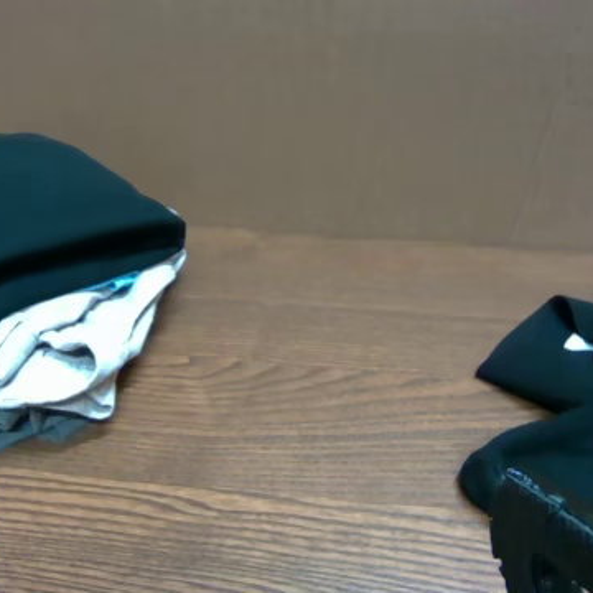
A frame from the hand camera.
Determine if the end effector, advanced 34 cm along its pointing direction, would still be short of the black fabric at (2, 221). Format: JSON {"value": false}
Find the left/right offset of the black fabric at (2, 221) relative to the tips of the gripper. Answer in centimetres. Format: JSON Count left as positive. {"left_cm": 15.2}
